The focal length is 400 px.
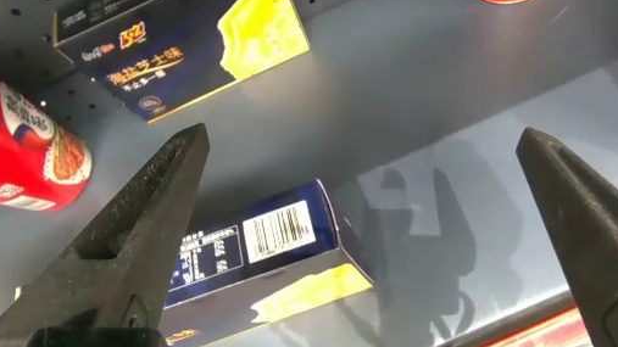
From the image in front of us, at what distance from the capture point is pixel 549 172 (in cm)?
10.4

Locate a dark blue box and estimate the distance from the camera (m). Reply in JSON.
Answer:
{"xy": [266, 256], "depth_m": 0.170}

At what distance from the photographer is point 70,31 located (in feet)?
0.898

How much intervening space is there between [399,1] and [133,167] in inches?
10.56

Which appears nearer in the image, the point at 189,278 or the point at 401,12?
the point at 189,278

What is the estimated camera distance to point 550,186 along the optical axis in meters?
0.103

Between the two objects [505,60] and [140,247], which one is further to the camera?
[505,60]

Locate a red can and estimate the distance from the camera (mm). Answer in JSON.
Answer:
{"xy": [3, 132], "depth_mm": 270}

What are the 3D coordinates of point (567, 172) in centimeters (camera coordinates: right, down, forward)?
(6.6, 0.0, 9.7)

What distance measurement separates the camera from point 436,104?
294 mm

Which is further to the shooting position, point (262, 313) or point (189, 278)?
point (262, 313)

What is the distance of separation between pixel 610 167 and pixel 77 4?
37.8 centimetres

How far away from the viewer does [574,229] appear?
0.092m

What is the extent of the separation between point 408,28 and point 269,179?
0.171 m

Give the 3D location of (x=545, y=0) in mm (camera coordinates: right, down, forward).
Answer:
(190, -139, 306)

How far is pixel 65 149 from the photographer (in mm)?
326

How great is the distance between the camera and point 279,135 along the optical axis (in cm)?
31.9

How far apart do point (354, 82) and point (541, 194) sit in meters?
0.229

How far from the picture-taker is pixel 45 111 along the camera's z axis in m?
0.360
